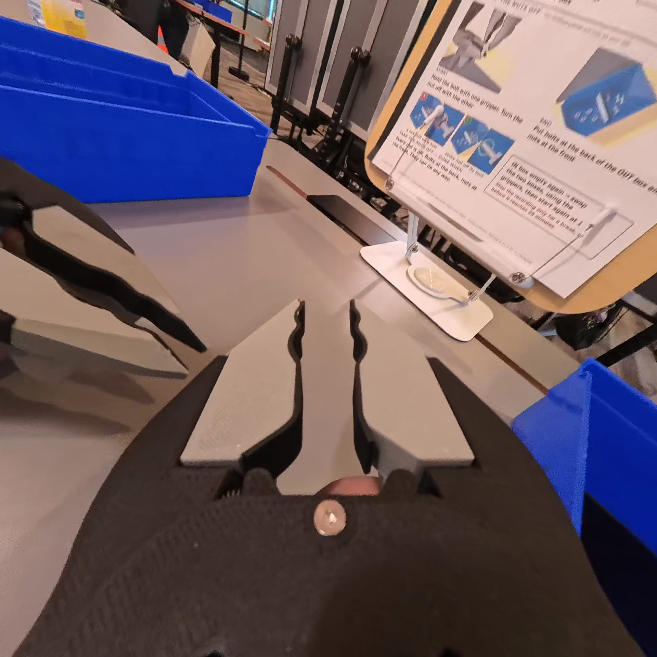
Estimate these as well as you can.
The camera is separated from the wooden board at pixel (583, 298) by 28.0cm.
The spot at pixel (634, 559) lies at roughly 17.2cm from the camera.
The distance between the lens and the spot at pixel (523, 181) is 28.7cm.
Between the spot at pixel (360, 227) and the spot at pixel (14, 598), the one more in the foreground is the spot at pixel (14, 598).
